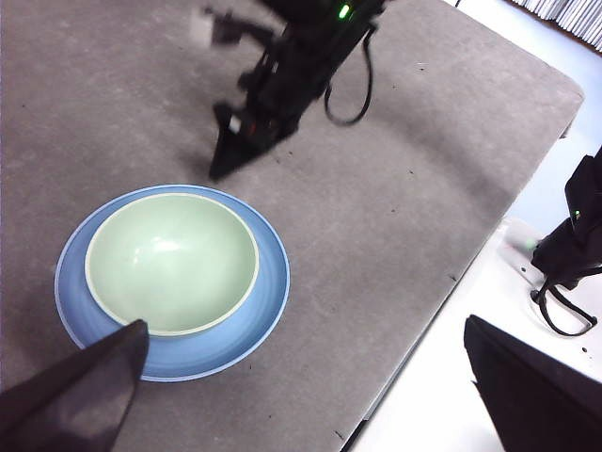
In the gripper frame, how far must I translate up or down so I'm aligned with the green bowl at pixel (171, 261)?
Down: 8.7 cm
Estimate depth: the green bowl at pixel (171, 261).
37.0 cm
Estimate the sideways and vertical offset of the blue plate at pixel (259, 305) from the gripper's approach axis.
Left: 4.1 cm, down: 11.2 cm
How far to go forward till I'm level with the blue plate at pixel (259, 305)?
19.9 cm
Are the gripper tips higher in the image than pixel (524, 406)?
Yes
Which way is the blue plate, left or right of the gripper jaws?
Left
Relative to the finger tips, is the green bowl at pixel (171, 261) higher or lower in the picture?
Higher
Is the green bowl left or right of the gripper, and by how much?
Left: 11.9 cm
